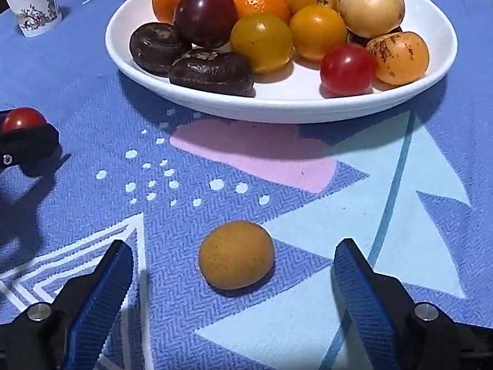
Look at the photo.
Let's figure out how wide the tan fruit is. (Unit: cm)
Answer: 2.9 centimeters
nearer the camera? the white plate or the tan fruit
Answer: the tan fruit
